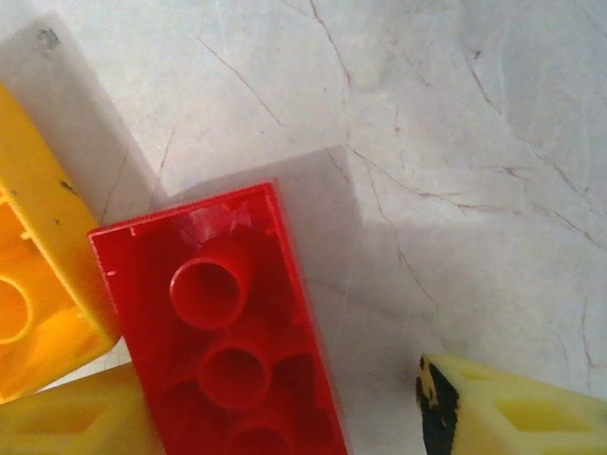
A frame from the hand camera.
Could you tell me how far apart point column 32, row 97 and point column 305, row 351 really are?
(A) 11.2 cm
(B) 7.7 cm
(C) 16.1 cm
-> B
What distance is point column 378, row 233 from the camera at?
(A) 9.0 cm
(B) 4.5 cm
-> A
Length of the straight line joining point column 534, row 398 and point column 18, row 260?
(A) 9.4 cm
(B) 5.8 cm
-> A
